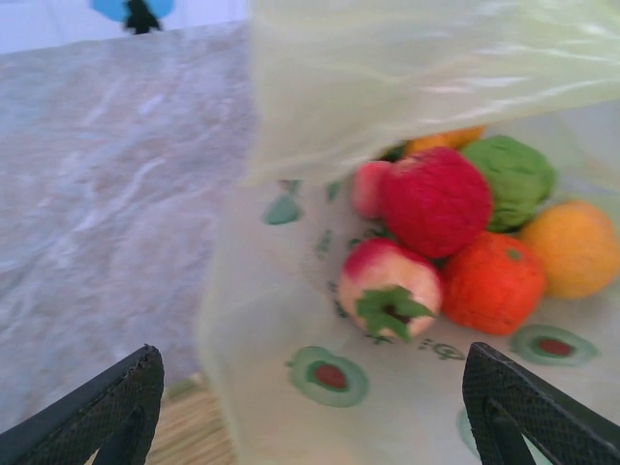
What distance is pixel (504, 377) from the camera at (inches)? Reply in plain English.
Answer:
Pixel (504, 377) lies at roughly 3 in from the camera.
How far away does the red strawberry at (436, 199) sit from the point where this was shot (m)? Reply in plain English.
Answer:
Measured from the camera, the red strawberry at (436, 199) is 0.22 m away.
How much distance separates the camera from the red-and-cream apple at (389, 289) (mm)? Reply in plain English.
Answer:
The camera is separated from the red-and-cream apple at (389, 289) by 212 mm.
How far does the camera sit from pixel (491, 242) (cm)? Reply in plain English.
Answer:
The distance from the camera to pixel (491, 242) is 23 cm.
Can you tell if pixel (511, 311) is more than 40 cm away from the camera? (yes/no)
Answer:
No.
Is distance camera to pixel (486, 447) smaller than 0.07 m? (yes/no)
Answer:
No.
